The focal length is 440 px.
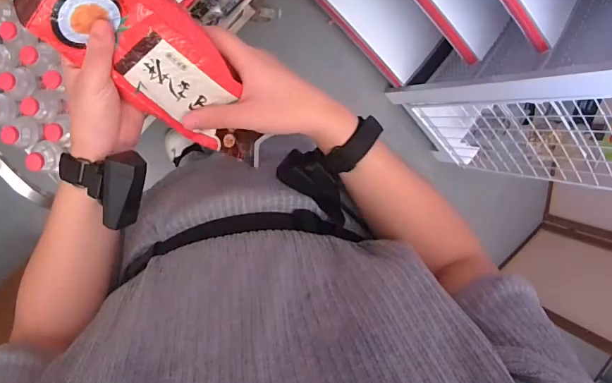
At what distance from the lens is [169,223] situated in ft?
1.410

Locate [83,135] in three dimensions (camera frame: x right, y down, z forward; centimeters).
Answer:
(-19.9, -4.5, 35.3)

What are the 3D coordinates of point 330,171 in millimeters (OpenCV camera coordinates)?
(24, -20, 439)

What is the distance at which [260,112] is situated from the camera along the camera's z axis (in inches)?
16.07

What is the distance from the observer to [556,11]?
3.002 ft

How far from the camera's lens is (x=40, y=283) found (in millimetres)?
353

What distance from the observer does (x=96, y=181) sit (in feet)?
1.161

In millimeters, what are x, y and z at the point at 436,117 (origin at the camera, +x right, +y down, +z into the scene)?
(466, -239, 1480)

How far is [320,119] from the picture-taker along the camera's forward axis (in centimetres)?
41.0

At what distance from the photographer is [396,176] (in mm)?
411

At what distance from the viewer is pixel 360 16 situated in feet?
4.542

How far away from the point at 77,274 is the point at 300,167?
242 millimetres

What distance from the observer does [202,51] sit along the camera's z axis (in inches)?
14.14
